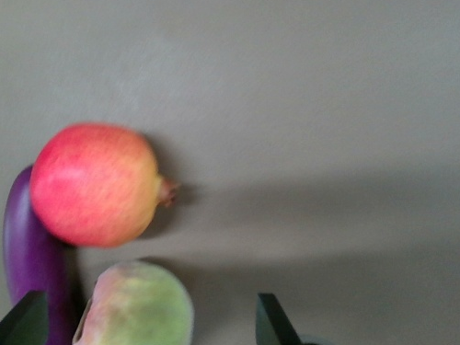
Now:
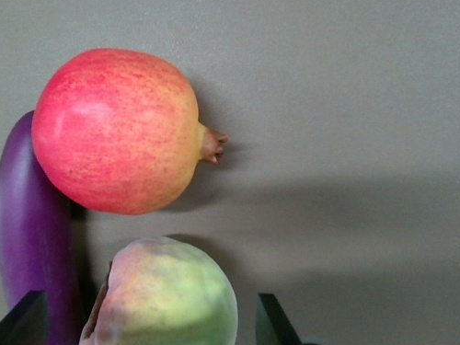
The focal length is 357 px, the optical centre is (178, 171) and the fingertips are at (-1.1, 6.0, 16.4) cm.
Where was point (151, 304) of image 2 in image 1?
[122, 315]
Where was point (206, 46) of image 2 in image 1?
[164, 109]
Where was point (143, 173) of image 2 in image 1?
[111, 220]
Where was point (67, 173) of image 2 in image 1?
[57, 222]
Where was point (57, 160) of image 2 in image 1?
[49, 213]
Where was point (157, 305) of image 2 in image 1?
[126, 316]
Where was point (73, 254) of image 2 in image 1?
[66, 276]
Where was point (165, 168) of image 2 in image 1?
[128, 216]
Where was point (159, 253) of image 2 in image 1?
[129, 276]
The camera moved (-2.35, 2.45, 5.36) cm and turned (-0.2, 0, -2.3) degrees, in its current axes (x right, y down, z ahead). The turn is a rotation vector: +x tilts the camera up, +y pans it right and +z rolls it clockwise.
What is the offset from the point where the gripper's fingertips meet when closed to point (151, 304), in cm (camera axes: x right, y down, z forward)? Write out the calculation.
In image 1: (122, 315)
Lens distortion: small
Without the rotation = (122, 315) rotated by (0.2, 0, 2.3) degrees = (116, 311)
Disparity in x = 116 − 151 = -35 px
Pixels from centre = 116 − 178 = -62 px
Depth = (focal length × move right − pixels from centre × move ahead) ÷ disparity = (357 × (-2.35) − (-62) × 5.36) ÷ (-35) = (-838.95 − (-332.32)) ÷ (-35) = -506.63 ÷ (-35) = 14.5 cm
Right of the camera = (x − centre x) × depth ÷ focal length = (151 − 178) × 14.5 ÷ 357 = -1.1 cm
Down from the camera = (y − centre y) × depth ÷ focal length = (304 − 171) × 14.5 ÷ 357 = 5.4 cm
From the fingertips = (right, down, depth) − fingertips = (-1.1, 5.4, 14.5) − (-1.1, 6.0, 16.4) = (0.0, -0.6, -1.9) cm
Would closing now pinch that exact spot? yes
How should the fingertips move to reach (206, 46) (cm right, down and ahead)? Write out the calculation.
In image 1: (164, 109)
Lens distortion: small
Without the rotation = (164, 109) rotated by (0.2, 0, 2.3) degrees = (167, 107)
Disparity in y = 107 − 46 = 61 px
Pixels from centre = 107 − 171 = -64 px
Depth = (focal length × move down − pixels from centre × move ahead) ÷ disparity = (357 × 2.45 − (-64) × 5.36) ÷ 61 = (874.65 − (-343.04)) ÷ 61 = 1217.69 ÷ 61 = 20.0 cm
Right of the camera = (x − centre x) × depth ÷ focal length = (206 − 178) × 20.0 ÷ 357 = 1.6 cm
Down from the camera = (y − centre y) × depth ÷ focal length = (46 − 171) × 20.0 ÷ 357 = -7.0 cm
From the fingertips = (right, down, depth) − fingertips = (1.6, -7.0, 20.0) − (-1.1, 6.0, 16.4) = (2.7, -13.0, 3.6) cm
Would closing now pinch that exact spot? no
